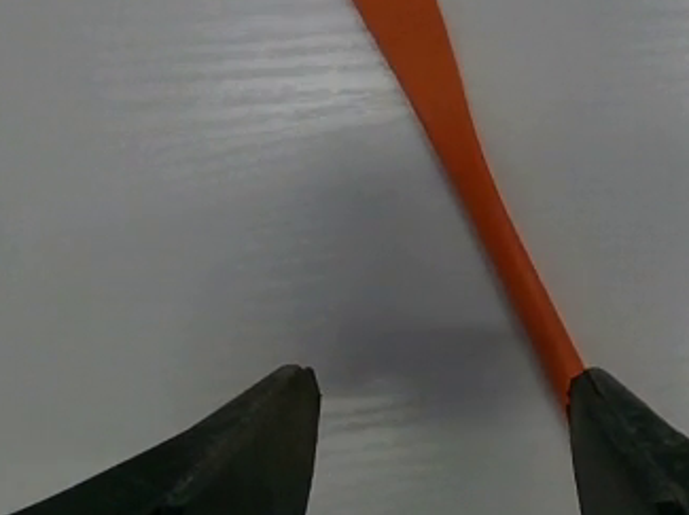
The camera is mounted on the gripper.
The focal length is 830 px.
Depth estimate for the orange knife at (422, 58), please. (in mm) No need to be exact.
154mm
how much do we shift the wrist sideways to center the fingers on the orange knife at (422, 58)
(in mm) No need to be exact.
3mm left
